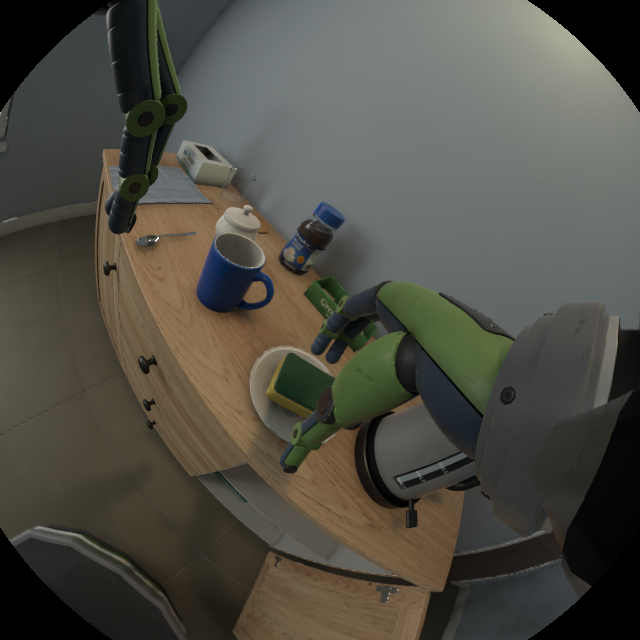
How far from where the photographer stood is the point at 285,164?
537 mm

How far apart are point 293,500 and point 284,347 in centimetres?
21.2

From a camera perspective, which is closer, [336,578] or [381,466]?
[381,466]

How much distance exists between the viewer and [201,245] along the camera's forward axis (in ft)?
1.260

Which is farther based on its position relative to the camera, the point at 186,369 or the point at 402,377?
the point at 186,369

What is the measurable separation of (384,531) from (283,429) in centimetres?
23.3

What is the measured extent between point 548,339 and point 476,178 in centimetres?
50.8

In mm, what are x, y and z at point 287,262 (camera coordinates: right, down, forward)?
(-72, -127, 493)

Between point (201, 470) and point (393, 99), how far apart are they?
1.039 meters

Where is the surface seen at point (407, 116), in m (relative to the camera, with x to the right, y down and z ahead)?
(0.199, -0.463, 0.350)

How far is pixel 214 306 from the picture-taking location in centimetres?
30.5

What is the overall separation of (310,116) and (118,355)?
1.078m

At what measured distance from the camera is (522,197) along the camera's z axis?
0.962ft

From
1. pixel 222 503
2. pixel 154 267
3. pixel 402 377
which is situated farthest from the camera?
pixel 222 503

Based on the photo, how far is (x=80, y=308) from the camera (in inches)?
27.80

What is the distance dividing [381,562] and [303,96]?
3.375 feet

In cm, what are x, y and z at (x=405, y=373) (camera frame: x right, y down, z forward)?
(3.0, 1.9, 7.5)

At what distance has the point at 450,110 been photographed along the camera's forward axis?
296mm

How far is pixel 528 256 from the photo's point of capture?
32.5cm

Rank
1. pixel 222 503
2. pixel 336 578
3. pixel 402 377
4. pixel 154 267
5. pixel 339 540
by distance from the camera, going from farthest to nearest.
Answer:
pixel 222 503 → pixel 336 578 → pixel 154 267 → pixel 339 540 → pixel 402 377

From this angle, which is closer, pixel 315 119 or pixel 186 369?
pixel 186 369

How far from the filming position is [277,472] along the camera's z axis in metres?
0.225

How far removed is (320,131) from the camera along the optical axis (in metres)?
0.459
